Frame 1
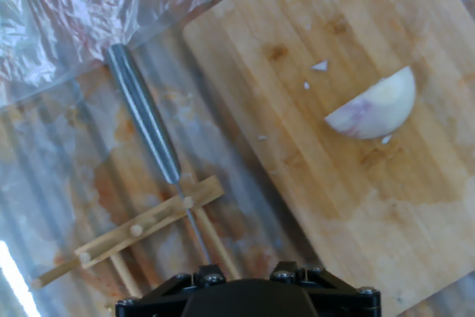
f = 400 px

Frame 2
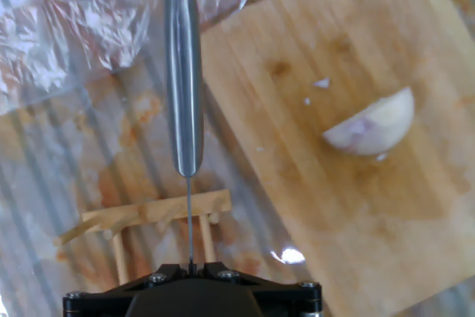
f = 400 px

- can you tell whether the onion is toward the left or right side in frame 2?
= right
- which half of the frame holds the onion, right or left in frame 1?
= right
